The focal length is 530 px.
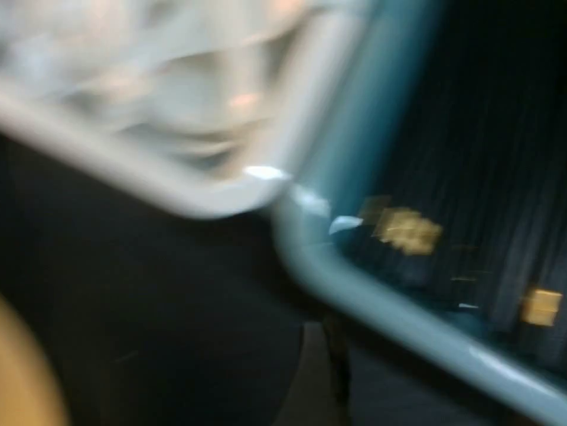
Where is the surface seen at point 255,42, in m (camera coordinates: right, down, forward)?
(-0.012, -0.074, 0.236)

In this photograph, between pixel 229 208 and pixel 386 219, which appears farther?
pixel 386 219

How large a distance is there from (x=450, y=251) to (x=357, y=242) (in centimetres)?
5.1

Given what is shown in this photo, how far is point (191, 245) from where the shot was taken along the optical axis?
0.306 m

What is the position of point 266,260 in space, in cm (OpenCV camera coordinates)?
(-1.0, 2.7, 30.7)

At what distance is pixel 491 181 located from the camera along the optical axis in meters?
0.303

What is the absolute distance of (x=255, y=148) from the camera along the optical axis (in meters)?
0.227

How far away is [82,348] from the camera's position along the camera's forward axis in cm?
29.9

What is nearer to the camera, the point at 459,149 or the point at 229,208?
the point at 229,208

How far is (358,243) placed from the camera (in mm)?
290

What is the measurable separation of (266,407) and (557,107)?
0.234 metres

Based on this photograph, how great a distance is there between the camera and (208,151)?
0.245 meters

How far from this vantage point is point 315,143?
0.231 metres

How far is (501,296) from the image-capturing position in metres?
0.290

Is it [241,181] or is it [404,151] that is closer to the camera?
[241,181]

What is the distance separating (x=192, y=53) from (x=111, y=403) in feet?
0.641

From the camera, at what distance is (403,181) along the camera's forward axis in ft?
0.979

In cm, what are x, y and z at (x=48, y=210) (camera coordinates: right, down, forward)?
(-13.5, -0.1, 30.3)

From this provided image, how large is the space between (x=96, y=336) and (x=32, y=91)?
140mm

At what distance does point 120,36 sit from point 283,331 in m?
0.177

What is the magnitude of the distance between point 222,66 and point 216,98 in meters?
0.014
